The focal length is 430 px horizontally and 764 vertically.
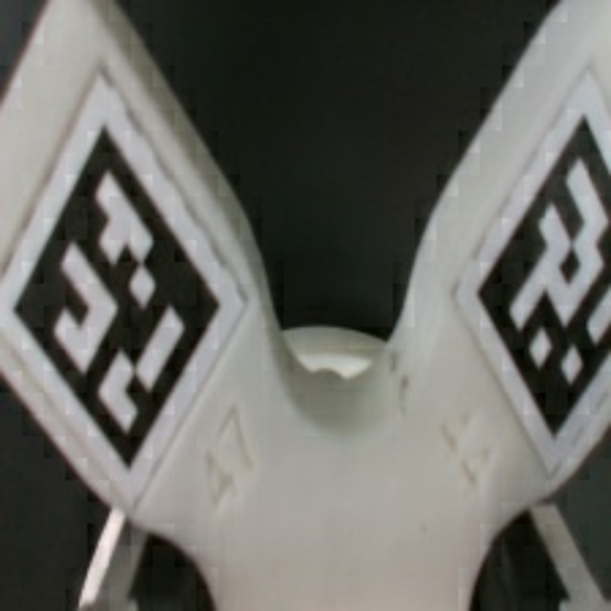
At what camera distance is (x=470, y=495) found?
0.070 meters

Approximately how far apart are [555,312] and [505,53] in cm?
11.3

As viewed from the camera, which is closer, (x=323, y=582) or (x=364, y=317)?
(x=323, y=582)

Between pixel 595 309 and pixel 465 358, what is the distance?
0.020 meters

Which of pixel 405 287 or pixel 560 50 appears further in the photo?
pixel 405 287

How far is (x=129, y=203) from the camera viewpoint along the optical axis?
0.056 meters

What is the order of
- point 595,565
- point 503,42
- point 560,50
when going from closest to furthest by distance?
point 560,50
point 503,42
point 595,565

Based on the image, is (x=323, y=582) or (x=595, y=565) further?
(x=595, y=565)

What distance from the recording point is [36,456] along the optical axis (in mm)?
168

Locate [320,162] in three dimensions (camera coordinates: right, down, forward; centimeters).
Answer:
(0.4, -2.9, 15.8)

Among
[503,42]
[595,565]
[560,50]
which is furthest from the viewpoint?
[595,565]

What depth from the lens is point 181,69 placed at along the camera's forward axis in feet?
0.491

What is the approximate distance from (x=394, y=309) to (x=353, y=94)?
0.161 feet

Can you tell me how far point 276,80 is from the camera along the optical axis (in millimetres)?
153

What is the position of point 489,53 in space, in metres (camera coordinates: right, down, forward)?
(0.065, -0.050, 0.156)

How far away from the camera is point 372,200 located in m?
0.162

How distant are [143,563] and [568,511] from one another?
7.34 inches

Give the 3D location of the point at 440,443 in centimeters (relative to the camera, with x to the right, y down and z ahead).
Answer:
(2.0, 1.3, 6.8)

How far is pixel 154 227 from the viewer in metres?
0.057

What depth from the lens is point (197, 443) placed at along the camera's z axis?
0.211ft

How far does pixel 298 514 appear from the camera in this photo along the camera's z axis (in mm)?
69
